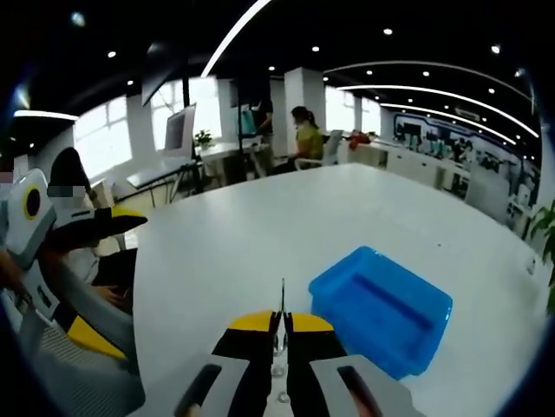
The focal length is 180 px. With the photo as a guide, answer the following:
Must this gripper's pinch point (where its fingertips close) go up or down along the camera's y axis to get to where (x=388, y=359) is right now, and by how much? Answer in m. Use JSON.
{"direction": "down", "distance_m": 0.073}

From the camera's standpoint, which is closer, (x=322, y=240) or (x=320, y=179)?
(x=322, y=240)

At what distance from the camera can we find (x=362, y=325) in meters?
0.189

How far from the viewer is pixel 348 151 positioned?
8.903 ft

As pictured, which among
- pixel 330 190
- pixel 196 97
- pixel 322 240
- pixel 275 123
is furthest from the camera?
pixel 275 123

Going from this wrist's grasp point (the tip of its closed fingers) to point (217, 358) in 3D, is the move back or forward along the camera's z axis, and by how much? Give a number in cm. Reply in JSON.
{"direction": "back", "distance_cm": 7.1}

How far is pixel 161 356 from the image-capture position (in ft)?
0.487

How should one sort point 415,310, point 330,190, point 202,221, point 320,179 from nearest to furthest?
point 415,310 < point 202,221 < point 330,190 < point 320,179

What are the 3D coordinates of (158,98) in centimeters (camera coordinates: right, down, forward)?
(-274.0, -280.1, 276.6)

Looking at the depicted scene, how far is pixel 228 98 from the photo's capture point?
11.726 feet

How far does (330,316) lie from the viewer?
18.2 cm

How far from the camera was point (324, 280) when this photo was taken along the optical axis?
22.1 centimetres

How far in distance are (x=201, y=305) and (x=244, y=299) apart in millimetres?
66

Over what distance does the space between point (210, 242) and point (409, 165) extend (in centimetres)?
263.6

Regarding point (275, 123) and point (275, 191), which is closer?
point (275, 191)

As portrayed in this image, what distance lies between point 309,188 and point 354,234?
0.294m

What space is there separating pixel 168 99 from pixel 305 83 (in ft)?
10.189

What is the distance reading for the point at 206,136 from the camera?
2679 mm

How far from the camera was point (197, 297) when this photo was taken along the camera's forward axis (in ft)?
0.796

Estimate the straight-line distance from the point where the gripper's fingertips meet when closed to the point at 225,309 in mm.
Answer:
142

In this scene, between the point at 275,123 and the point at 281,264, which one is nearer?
the point at 281,264

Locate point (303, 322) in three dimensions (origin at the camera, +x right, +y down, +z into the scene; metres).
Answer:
(0.013, 0.054, 0.087)

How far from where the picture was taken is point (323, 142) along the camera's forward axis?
1.868m

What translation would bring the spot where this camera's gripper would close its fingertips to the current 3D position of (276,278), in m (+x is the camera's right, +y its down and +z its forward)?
(-0.009, 0.026, 0.154)

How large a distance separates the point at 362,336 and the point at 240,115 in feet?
5.984

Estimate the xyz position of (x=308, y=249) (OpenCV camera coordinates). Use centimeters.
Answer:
(5.4, 5.1, 33.8)

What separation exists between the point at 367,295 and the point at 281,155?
15.948ft
